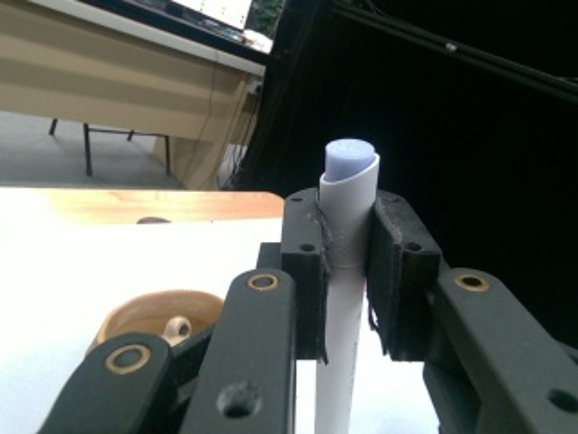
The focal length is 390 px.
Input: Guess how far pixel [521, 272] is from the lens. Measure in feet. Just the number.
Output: 3
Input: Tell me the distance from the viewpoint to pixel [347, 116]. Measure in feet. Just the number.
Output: 4
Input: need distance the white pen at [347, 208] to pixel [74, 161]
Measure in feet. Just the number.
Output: 7
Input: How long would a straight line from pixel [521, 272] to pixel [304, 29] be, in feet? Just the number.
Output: 3
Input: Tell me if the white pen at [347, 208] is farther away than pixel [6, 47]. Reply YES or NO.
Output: NO
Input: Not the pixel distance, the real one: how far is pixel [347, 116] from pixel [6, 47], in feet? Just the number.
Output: 3
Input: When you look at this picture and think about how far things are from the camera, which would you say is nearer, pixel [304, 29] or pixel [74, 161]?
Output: pixel [304, 29]
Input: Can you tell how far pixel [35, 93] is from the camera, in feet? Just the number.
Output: 4
